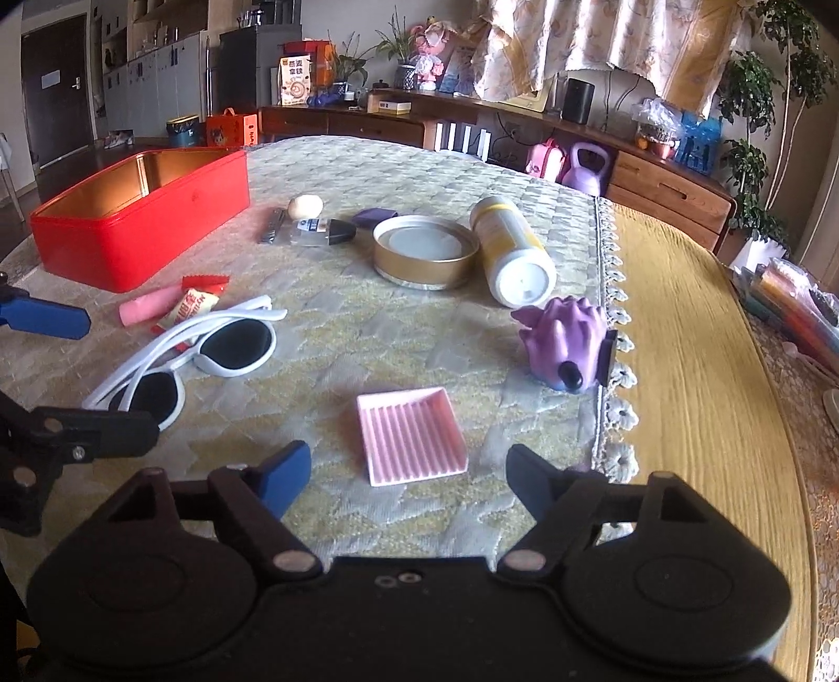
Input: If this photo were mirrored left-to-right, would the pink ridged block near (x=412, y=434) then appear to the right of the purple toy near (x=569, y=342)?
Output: yes
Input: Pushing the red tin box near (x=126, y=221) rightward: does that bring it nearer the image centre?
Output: yes
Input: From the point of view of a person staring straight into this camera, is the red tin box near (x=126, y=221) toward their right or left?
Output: right
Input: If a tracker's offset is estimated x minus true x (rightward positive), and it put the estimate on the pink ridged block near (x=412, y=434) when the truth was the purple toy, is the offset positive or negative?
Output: negative
